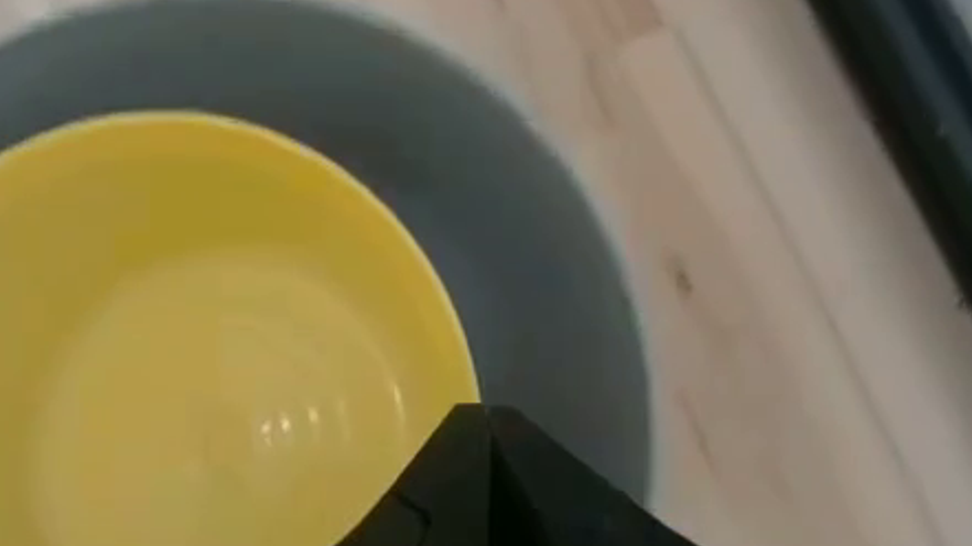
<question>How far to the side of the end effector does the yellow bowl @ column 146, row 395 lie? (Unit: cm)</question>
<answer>7 cm left, roughly.</answer>
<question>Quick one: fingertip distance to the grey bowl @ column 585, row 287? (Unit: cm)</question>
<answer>About 5 cm straight-line.</answer>
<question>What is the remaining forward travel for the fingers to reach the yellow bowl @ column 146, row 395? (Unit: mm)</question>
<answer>Still 31 mm.</answer>
